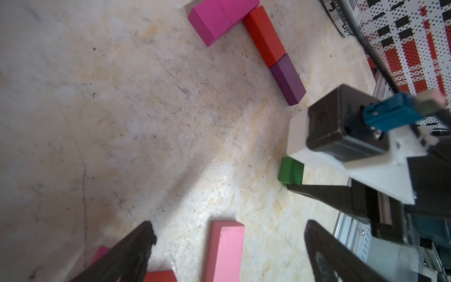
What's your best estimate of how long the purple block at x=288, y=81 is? Approximately 2.3 inches.
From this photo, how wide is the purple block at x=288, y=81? About 1.3 inches.
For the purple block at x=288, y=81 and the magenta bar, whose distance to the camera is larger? The purple block is further away.
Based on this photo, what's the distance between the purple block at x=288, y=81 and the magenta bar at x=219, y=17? My estimate is 4.3 inches.
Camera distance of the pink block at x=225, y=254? Looks like 5.5 inches.
